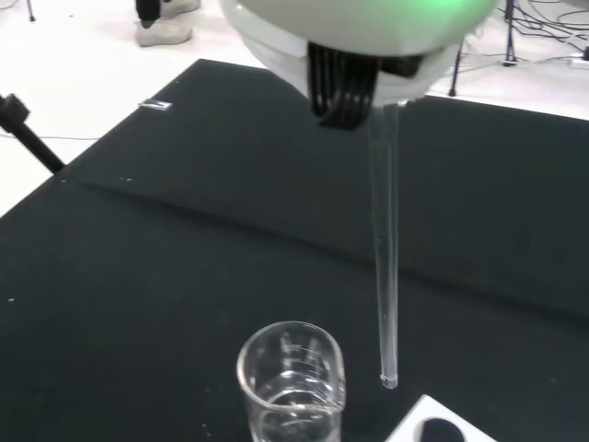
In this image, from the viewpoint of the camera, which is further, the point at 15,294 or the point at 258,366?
the point at 15,294

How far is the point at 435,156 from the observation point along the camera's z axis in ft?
2.262

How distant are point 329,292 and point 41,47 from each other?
269.8 centimetres

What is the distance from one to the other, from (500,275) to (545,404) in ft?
0.442

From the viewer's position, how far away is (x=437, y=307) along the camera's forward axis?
1.696 feet

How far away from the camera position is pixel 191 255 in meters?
0.581

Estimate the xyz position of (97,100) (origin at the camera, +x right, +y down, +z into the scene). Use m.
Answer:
(-0.823, -0.499, 2.331)

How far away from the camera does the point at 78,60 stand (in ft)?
8.572

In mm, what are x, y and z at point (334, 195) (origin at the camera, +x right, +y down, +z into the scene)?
(43, -30, 643)

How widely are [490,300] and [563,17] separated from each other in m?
2.562

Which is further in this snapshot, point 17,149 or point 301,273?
point 17,149

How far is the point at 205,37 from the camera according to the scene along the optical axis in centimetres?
272.0

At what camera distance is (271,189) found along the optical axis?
0.657m

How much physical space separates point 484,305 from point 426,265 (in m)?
0.067

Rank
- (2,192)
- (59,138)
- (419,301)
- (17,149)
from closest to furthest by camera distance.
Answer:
1. (419,301)
2. (2,192)
3. (17,149)
4. (59,138)

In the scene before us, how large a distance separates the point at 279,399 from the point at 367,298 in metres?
0.142

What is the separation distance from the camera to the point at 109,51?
267.3 cm

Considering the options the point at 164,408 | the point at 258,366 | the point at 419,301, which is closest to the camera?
the point at 258,366

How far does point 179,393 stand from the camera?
1.522 feet

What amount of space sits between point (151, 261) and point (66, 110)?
1935 mm

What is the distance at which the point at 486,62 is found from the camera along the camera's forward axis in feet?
7.712

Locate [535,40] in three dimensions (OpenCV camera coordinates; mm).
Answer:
(1036, -793, 2472)

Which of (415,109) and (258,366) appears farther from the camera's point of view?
(415,109)
